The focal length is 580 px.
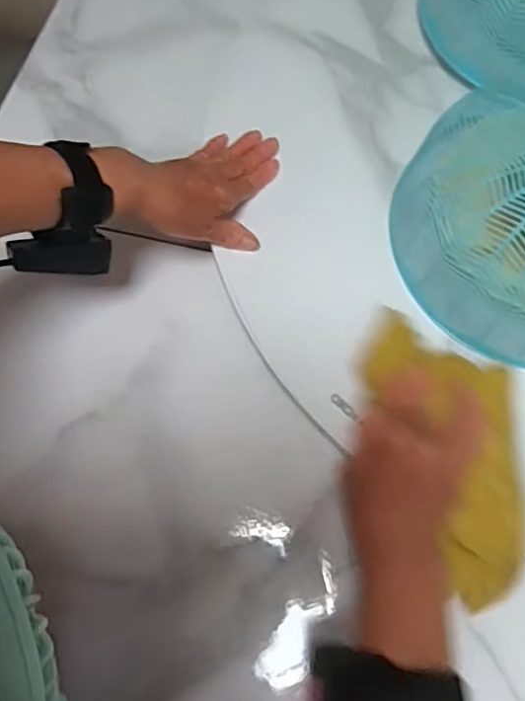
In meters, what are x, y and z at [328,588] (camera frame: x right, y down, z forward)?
(0.048, 0.171, 0.442)

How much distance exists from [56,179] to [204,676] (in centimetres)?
35.4

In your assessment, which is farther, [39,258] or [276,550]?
[276,550]

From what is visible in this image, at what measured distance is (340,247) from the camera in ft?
1.729

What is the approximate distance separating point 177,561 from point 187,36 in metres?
0.520

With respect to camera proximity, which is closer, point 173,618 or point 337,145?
point 173,618

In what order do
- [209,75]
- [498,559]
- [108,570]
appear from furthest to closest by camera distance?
1. [209,75]
2. [108,570]
3. [498,559]

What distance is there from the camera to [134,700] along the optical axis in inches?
17.01

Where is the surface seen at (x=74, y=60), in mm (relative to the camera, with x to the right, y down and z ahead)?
(-204, -317, 617)

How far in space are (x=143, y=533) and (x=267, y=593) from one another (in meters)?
0.104

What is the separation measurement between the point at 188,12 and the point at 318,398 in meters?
0.470

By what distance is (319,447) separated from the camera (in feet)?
1.655

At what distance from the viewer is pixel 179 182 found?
435 millimetres

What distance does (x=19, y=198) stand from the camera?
352 mm

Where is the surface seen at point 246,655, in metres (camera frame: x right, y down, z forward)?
(-0.011, 0.212, 0.434)

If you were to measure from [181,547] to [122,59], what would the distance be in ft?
1.637

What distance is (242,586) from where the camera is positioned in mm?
451

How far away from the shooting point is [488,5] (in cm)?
47.2

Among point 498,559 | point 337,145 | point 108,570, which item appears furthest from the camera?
point 337,145

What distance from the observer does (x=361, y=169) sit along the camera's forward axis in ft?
1.689

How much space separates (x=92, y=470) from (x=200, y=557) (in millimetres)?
110

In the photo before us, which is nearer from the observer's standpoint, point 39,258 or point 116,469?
point 39,258

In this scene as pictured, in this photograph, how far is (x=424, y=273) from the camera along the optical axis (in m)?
0.458
